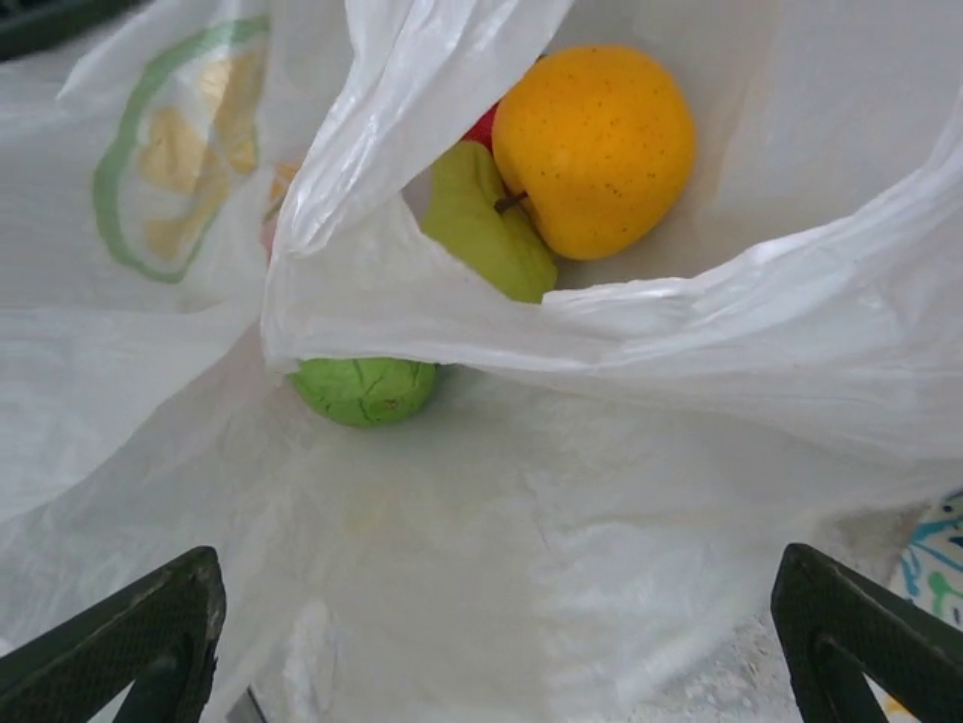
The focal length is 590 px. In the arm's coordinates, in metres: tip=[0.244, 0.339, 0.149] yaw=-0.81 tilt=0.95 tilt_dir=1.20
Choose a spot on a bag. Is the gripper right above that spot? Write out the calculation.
Bag: pixel (498, 512)
Spot straight below the gripper: (701, 585)
Offset right in the picture ~ -0.081 m
Offset up in the picture ~ 0.030 m
Picture right, in the arm's axes = (cos(yaw), sin(yaw)) = (cos(-0.81), sin(-0.81)) = (0.689, -0.724)
Picture up, in the arm's axes = (-sin(yaw), cos(yaw)) = (0.724, 0.689)
Move = offset right * picture right + offset up * picture up = -0.081 * (0.689, -0.724) + 0.030 * (0.724, 0.689) = (-0.034, 0.079) m
Target = tip + move = (0.244, 0.339) + (-0.034, 0.079) = (0.210, 0.418) m
Length of the move = sqrt((-0.034)**2 + 0.079**2) = 0.086 m
Lined up (within 0.02 m)? 0.086 >= 0.02, so no
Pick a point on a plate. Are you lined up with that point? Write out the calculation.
Plate: pixel (933, 558)
Spot straight below the gripper: (701, 585)
Offset right in the picture ~ 0.068 m
Offset up in the picture ~ 0.007 m
Picture right, in the arm's axes = (cos(yaw), sin(yaw)) = (cos(-0.81), sin(-0.81)) = (0.689, -0.724)
Picture up, in the arm's axes = (-sin(yaw), cos(yaw)) = (0.724, 0.689)
Move = offset right * picture right + offset up * picture up = 0.068 * (0.689, -0.724) + 0.007 * (0.724, 0.689) = (0.052, -0.044) m
Target = tip + move = (0.244, 0.339) + (0.052, -0.044) = (0.296, 0.295) m
Length of the move = sqrt(0.052**2 + (-0.044)**2) = 0.068 m
Lined up (within 0.02 m)? 0.068 >= 0.02, so no
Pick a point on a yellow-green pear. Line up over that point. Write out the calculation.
Yellow-green pear: pixel (483, 232)
Spot straight below the gripper: (701, 585)
Offset right in the picture ~ -0.057 m
Offset up in the picture ~ 0.134 m
Picture right, in the arm's axes = (cos(yaw), sin(yaw)) = (cos(-0.81), sin(-0.81)) = (0.689, -0.724)
Picture up, in the arm's axes = (-sin(yaw), cos(yaw)) = (0.724, 0.689)
Move = offset right * picture right + offset up * picture up = -0.057 * (0.689, -0.724) + 0.134 * (0.724, 0.689) = (0.058, 0.134) m
Target = tip + move = (0.244, 0.339) + (0.058, 0.134) = (0.302, 0.473) m
Length of the move = sqrt(0.058**2 + 0.134**2) = 0.146 m
Lined up already (within 0.02 m)? 0.146 >= 0.02, so no
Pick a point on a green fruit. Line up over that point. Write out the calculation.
Green fruit: pixel (367, 389)
Spot straight below the gripper: (701, 585)
Offset right in the picture ~ -0.119 m
Offset up in the picture ~ 0.079 m
Picture right, in the arm's axes = (cos(yaw), sin(yaw)) = (cos(-0.81), sin(-0.81)) = (0.689, -0.724)
Picture up, in the arm's axes = (-sin(yaw), cos(yaw)) = (0.724, 0.689)
Move = offset right * picture right + offset up * picture up = -0.119 * (0.689, -0.724) + 0.079 * (0.724, 0.689) = (-0.025, 0.141) m
Target = tip + move = (0.244, 0.339) + (-0.025, 0.141) = (0.219, 0.480) m
Length of the move = sqrt((-0.025)**2 + 0.141**2) = 0.143 m
Lined up already (within 0.02 m)? 0.143 >= 0.02, so no
